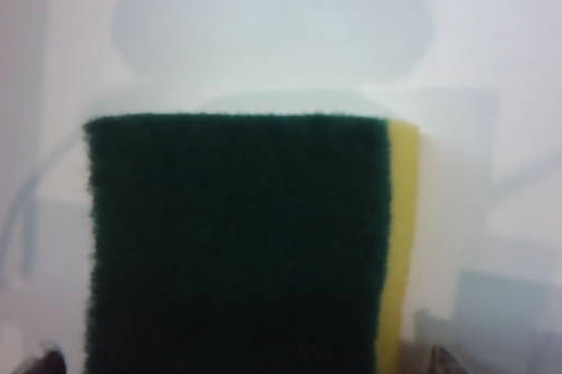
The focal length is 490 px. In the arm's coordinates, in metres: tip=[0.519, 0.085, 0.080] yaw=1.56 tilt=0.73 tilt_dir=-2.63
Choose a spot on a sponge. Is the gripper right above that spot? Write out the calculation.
Sponge: pixel (253, 234)
Going straight down, the gripper lands at: (264, 343)
Error right in the picture ≈ -0.002 m
Error up in the picture ≈ 0.022 m
Picture right, in the arm's axes = (cos(yaw), sin(yaw)) = (cos(1.56), sin(1.56)) = (0.011, 1.000)
Picture up, in the arm's axes = (-sin(yaw), cos(yaw)) = (-1.000, 0.011)
Move = error right × picture right + error up × picture up = -0.002 × (0.011, 1.000) + 0.022 × (-1.000, 0.011) = (-0.022, -0.002) m
New position = tip + move = (0.519, 0.085) + (-0.022, -0.002) = (0.497, 0.083) m
Length of the move = √((-0.022)² + (-0.002)²) = 0.022 m
Lined up (within 0.02 m)? 0.022 ≥ 0.02, so no
